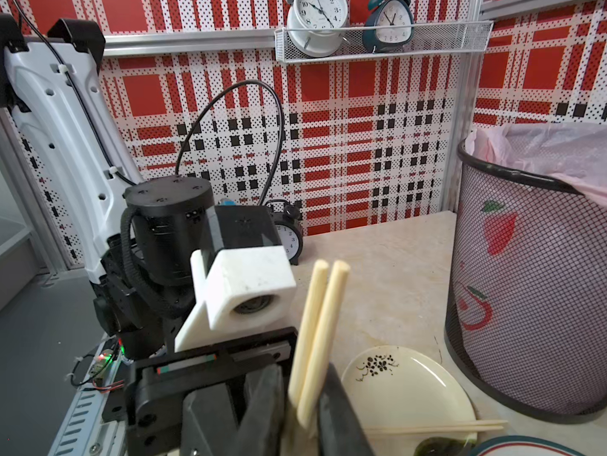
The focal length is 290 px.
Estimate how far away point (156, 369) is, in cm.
14.7
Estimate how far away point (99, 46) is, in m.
0.288
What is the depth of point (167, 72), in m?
0.580
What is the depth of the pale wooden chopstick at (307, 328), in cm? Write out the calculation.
Real span ≈ 3.9 cm
Endpoints: (290, 403), (323, 260)
Span in pixels = √((323 - 290)² + (403 - 260)²) = 147 px
Distance = focal length × real span / span in pixels = 290 × 3.9 / 147 = 7.7 cm
